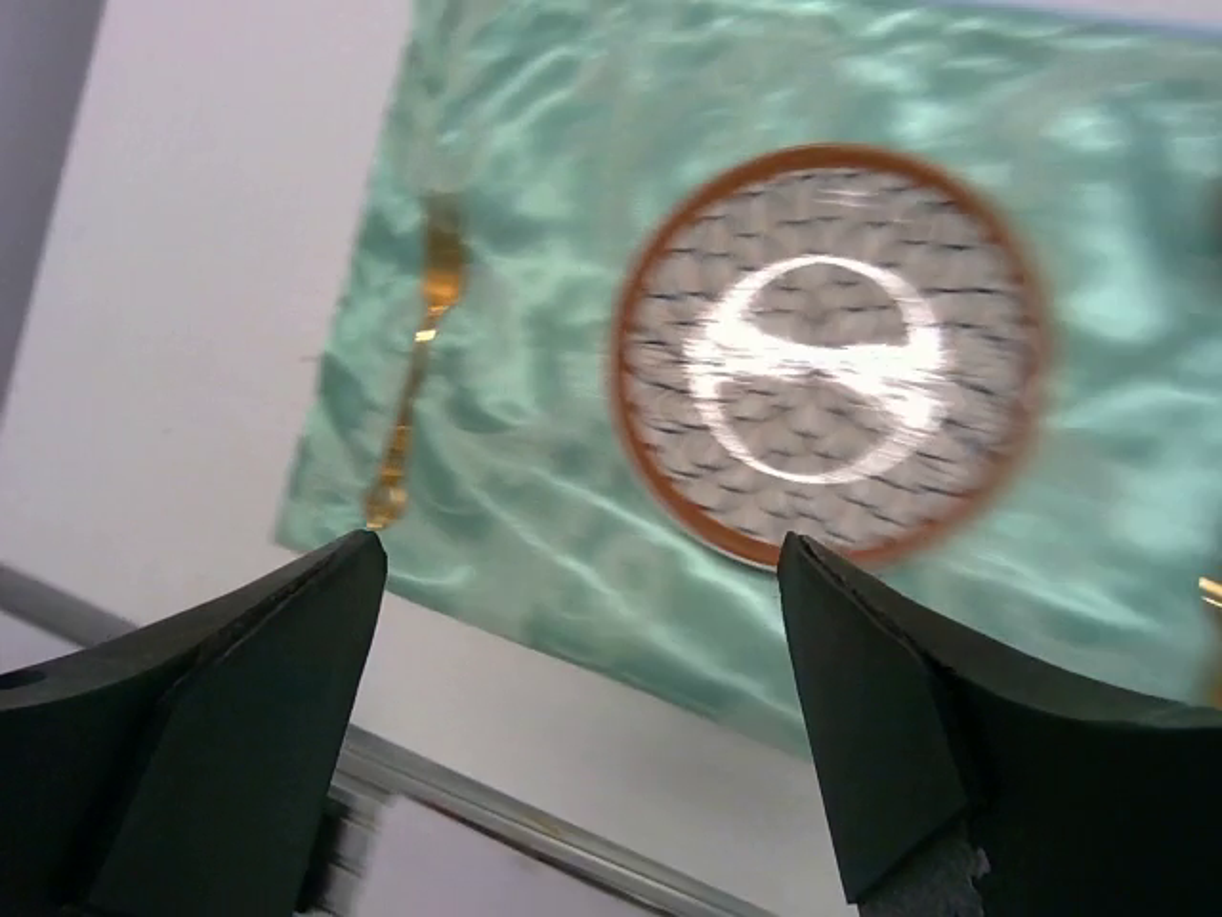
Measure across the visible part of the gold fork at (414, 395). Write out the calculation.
Real span: about 20.1 cm
Endpoints: (390, 524), (454, 195)
Apparent span = sqrt((454 - 390)^2 + (524 - 195)^2) = 335 px
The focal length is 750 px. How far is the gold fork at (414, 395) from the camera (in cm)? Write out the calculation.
Depth = focal length * real span / apparent span = 750 * 20.1 / 335 = 45.0 cm
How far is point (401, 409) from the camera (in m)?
0.451
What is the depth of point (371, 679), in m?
0.455
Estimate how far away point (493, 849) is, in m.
0.424
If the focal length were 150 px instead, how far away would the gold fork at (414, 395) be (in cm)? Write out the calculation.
Depth = focal length * real span / apparent span = 150 * 20.1 / 335 = 9.0 cm
